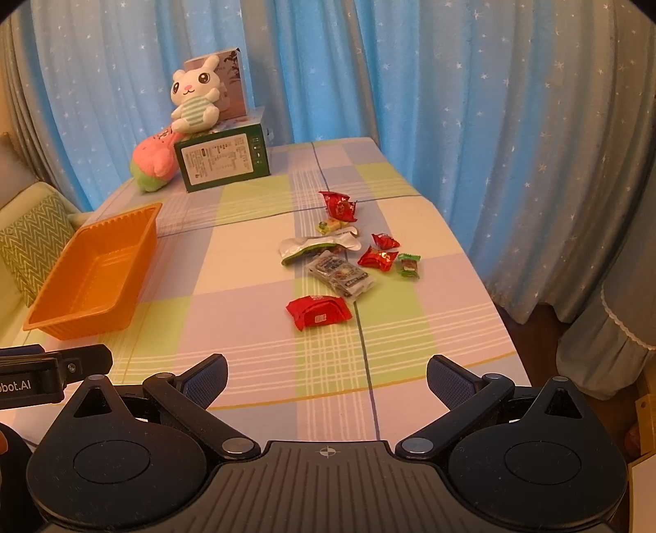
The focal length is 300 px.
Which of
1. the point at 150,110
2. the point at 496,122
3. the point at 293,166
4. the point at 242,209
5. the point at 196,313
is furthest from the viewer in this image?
the point at 150,110

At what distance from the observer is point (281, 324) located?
355 mm

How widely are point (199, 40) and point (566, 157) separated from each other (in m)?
1.227

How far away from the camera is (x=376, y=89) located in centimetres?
75.4

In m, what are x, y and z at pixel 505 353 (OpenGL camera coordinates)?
(0.197, -0.075, -0.292)

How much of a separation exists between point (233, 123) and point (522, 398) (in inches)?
28.66

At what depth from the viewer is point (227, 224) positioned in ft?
1.723

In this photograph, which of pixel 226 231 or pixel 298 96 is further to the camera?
pixel 298 96

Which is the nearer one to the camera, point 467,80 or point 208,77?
point 208,77

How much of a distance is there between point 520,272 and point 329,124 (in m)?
0.933

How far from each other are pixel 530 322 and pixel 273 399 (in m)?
1.364

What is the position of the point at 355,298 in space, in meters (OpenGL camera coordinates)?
(0.036, -0.017, -0.370)

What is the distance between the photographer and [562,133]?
0.667 m

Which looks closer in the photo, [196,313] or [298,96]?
[196,313]

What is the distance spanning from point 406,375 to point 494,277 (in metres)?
1.109

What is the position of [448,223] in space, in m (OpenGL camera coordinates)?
(0.429, 0.215, -1.005)

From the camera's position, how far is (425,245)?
43.6cm

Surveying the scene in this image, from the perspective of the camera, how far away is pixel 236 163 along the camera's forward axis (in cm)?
62.6

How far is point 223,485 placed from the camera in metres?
0.045

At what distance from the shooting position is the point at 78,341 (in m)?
0.349

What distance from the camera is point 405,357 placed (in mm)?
307

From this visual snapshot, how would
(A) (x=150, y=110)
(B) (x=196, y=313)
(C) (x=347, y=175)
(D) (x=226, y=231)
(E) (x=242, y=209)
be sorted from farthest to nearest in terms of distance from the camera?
(A) (x=150, y=110)
(C) (x=347, y=175)
(E) (x=242, y=209)
(D) (x=226, y=231)
(B) (x=196, y=313)

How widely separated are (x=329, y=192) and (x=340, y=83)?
0.557 metres
